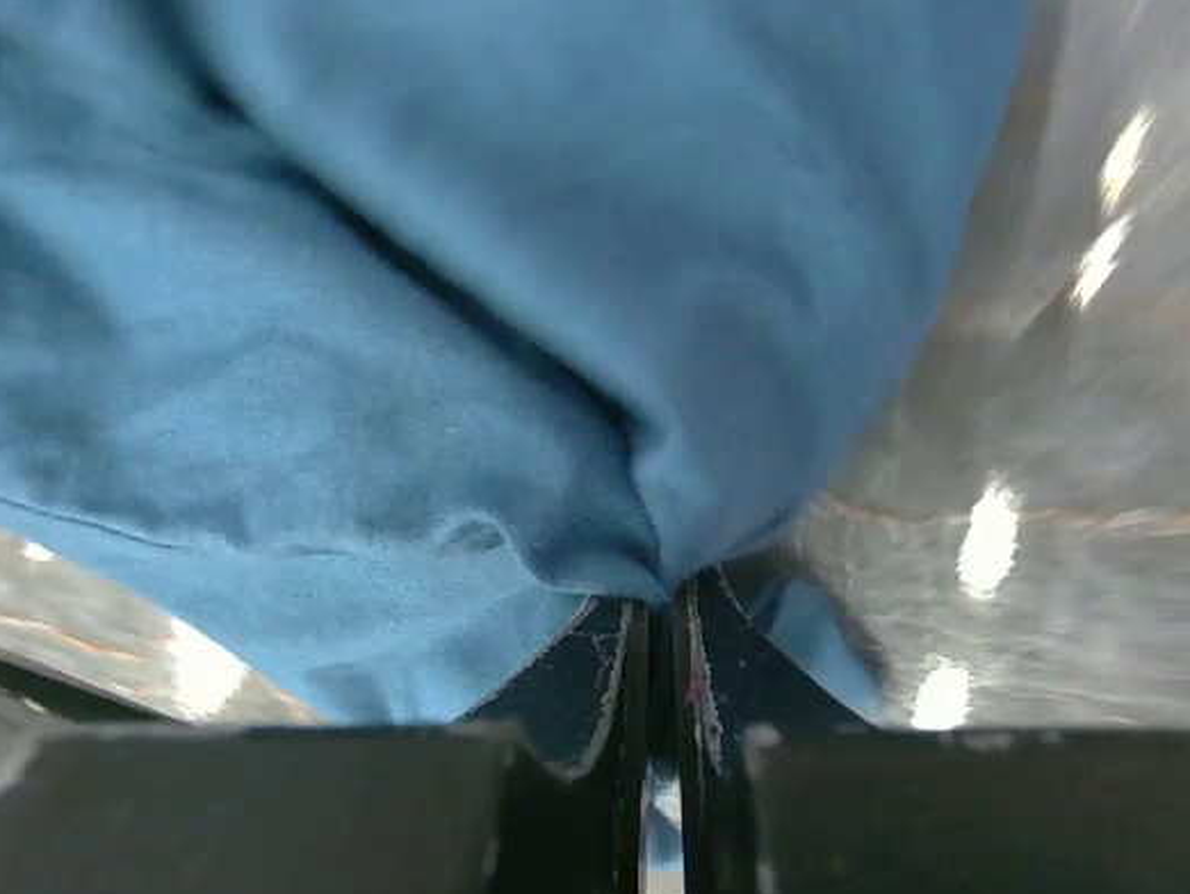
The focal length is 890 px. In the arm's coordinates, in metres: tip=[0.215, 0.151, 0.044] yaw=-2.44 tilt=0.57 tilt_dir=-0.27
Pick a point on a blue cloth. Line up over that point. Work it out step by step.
Blue cloth: pixel (432, 149)
Going straight down, the gripper lands at: (721, 482)
Error right in the picture ≈ -0.035 m
Error up in the picture ≈ 0.065 m
Picture right, in the arm's axes = (cos(yaw), sin(yaw)) = (cos(-2.44), sin(-2.44)) = (-0.764, -0.645)
Picture up, in the arm's axes = (-sin(yaw), cos(yaw)) = (0.645, -0.764)
Move = error right × picture right + error up × picture up = -0.035 × (-0.764, -0.645) + 0.065 × (0.645, -0.764) = (0.069, -0.027) m
Target = tip + move = (0.215, 0.151) + (0.069, -0.027) = (0.284, 0.124) m
Length of the move = √(0.069² + (-0.027)²) = 0.074 m
Lined up to begin with (within 0.02 m)? 0.074 ≥ 0.02, so no
